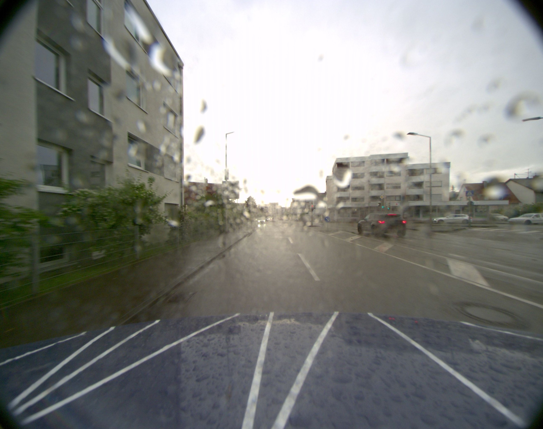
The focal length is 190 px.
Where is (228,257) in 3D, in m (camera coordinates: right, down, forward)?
(-1.80, 1.67, 7.82)

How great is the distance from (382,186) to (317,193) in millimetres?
33746

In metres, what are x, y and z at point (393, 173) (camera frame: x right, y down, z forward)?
(27.00, -9.52, 42.50)

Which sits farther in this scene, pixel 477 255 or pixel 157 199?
pixel 477 255

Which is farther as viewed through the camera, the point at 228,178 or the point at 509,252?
the point at 228,178

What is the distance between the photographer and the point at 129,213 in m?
6.11

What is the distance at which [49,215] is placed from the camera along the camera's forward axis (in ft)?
17.2

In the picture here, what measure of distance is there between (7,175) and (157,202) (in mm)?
3137

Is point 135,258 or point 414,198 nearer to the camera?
point 135,258

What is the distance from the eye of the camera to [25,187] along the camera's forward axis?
15.6 ft

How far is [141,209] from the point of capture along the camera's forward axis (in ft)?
20.2

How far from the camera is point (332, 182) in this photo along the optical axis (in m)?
53.0

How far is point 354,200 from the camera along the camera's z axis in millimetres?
45534

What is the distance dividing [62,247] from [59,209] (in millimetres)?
1650

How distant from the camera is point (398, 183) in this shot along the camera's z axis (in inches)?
1667

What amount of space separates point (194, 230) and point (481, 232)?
23452 mm

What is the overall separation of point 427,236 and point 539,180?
224 feet

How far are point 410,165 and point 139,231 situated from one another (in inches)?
1956

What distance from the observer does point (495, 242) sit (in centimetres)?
1119

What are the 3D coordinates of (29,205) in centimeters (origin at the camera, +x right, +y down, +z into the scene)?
(-614, -29, 482)

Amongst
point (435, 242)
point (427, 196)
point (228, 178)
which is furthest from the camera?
point (427, 196)

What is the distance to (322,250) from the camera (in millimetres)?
8827

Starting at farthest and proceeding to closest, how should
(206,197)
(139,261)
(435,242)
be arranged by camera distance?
(206,197) > (435,242) > (139,261)
